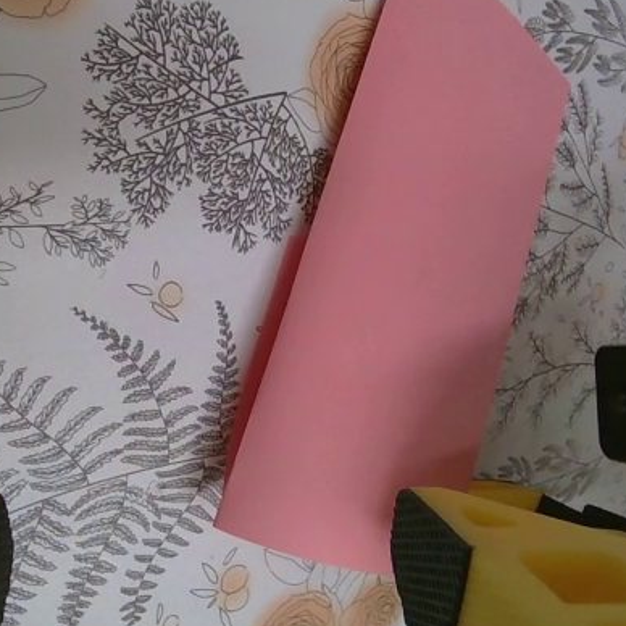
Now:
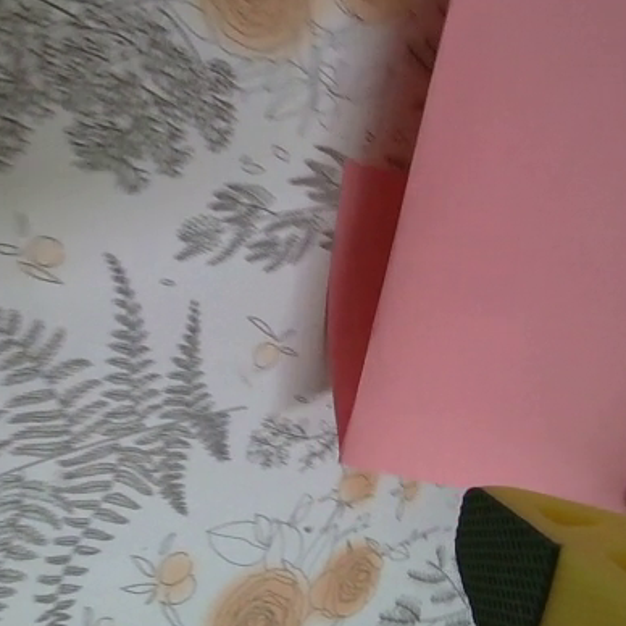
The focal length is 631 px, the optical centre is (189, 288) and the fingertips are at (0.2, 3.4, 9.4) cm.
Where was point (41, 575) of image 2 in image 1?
[128, 569]
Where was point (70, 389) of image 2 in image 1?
[173, 411]
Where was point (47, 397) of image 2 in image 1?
[154, 416]
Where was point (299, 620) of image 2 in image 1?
out of view
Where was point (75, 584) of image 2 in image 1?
[153, 582]
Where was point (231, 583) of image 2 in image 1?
[278, 599]
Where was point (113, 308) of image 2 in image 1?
[216, 347]
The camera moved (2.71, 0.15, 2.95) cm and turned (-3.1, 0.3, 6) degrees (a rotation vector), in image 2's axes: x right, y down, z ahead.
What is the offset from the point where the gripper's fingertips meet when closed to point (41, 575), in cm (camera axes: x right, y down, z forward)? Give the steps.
Same point in image 1: (128, 569)
Lens distortion: small
Without the rotation = (128, 569) rotated by (3.1, -0.3, -6) degrees = (153, 534)
Shift in x = 153 − 41 = 112 px
Pixels from centre = 153 − 189 = -36 px
Depth = (focal length × move right − pixels from centre × move ahead) / shift = (631 × 2.71 − (-36) × 2.95) / 112 = (1710.01 − (-106.2)) / 112 = 1816.21 / 112 = 16.2 cm
Right of the camera = (x − centre x) × depth / focal length = (41 − 189) × 16.2 / 631 = -3.8 cm
Down from the camera = (y − centre y) × depth / focal length = (575 − 288) × 16.2 / 631 = 7.4 cm
Offset = (right, down, depth) − fingertips = (-3.8, 7.4, 16.2) − (0.2, 3.4, 9.4) = (-4.0, 4.0, 6.8) cm
Between the fingers? no
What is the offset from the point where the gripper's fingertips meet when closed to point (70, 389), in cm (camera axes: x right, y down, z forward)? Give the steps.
Same point in image 1: (173, 411)
Lens distortion: small
Without the rotation = (173, 411) rotated by (3.1, -0.3, -6) degrees = (181, 377)
Shift in x = 181 − 70 = 111 px
Pixels from centre = 181 − 189 = -8 px
Depth = (focal length × move right − pixels from centre × move ahead) / shift = (631 × 2.71 − (-8) × 2.95) / 111 = (1710.01 − (-23.6)) / 111 = 1733.61 / 111 = 15.6 cm
Right of the camera = (x − centre x) × depth / focal length = (70 − 189) × 15.6 / 631 = -2.9 cm
Down from the camera = (y − centre y) × depth / focal length = (389 − 288) × 15.6 / 631 = 2.5 cm
Offset = (right, down, depth) − fingertips = (-2.9, 2.5, 15.6) − (0.2, 3.4, 9.4) = (-3.1, -0.9, 6.2) cm
Between the fingers? no
